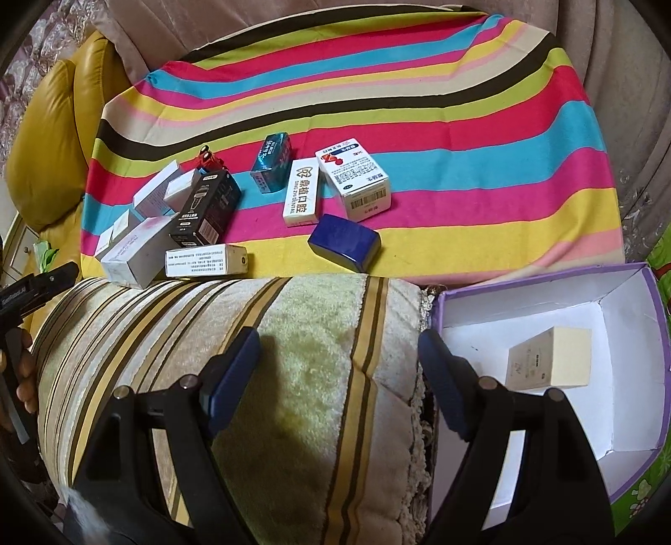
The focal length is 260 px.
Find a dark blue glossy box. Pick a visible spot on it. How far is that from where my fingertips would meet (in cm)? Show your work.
Where the fingertips would meet: pixel (341, 332), depth ≈ 12.9 cm
Dark blue glossy box: pixel (345, 242), depth ≈ 18.9 cm
Ahead = object depth − fingertip depth = 18.9 − 12.9 = 6.0 cm
Right of the fingertips ≈ 0.3 cm
Down from the fingertips ≈ -5.0 cm
Straight-line distance = √(ahead² + right² + down²) = √(6.0² + 0.3² + (-5.0)²) = 7.8 cm
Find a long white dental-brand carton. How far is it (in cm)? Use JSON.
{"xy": [303, 193], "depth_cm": 23.0}
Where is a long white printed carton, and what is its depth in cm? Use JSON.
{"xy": [206, 260], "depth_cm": 18.7}
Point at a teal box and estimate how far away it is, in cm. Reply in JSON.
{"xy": [273, 162], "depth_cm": 24.1}
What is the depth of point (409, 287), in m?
0.186
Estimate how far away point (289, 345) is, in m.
0.122
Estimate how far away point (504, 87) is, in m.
0.252
